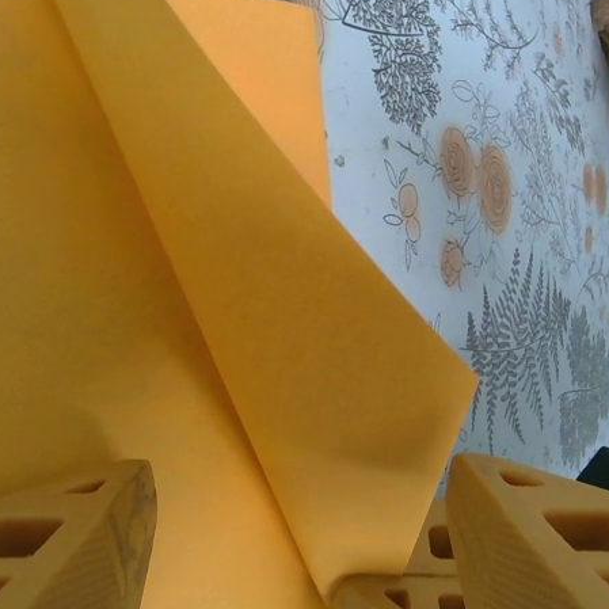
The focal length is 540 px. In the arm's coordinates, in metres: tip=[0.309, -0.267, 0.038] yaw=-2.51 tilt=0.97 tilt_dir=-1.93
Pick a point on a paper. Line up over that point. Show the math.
Paper: at (56, 354)
Where the gripper would land: (197, 454)
Gap right in the image ≈ -0.030 m
Gap up in the image ≈ 0.023 m
Image right, in the arm's axes = (cos(yaw), sin(yaw)) = (cos(-2.51), sin(-2.51)) = (-0.807, -0.590)
Image up, in the arm's axes = (-sin(yaw), cos(yaw)) = (0.590, -0.807)
Move = gap right · image right + gap up · image up = -0.030 · (-0.807, -0.590) + 0.023 · (0.590, -0.807) = (0.038, -0.001) m
New position = tip + move = (0.309, -0.267) + (0.038, -0.001) = (0.347, -0.268) m
Length of the move = √(0.038² + (-0.001)²) = 0.038 m
Lined up to begin with (within 0.02 m)? 0.038 ≥ 0.02, so no
